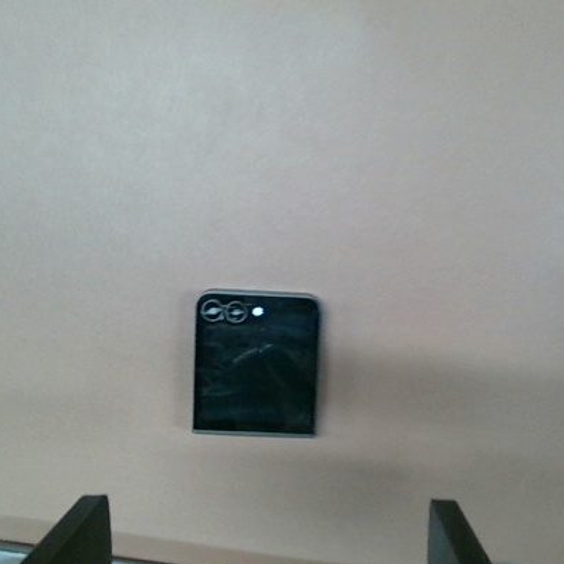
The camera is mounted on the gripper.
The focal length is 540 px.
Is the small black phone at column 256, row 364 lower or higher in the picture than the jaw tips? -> higher
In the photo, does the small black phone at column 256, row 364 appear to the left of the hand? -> yes
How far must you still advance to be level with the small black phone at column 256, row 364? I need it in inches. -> 6.1
